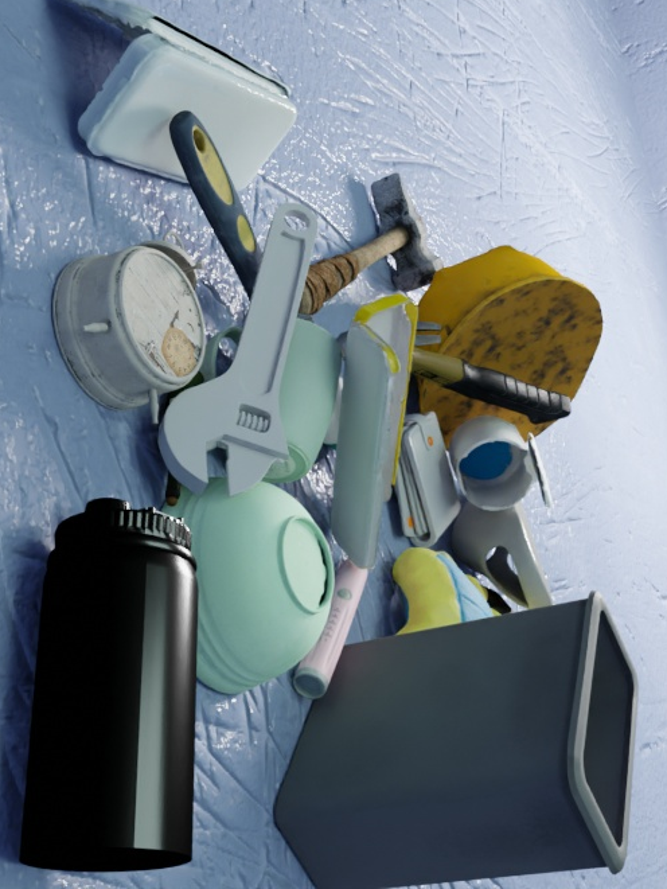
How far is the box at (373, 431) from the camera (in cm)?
97.5
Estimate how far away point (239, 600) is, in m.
0.798
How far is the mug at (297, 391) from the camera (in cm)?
90.7
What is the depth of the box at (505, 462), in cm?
119.5
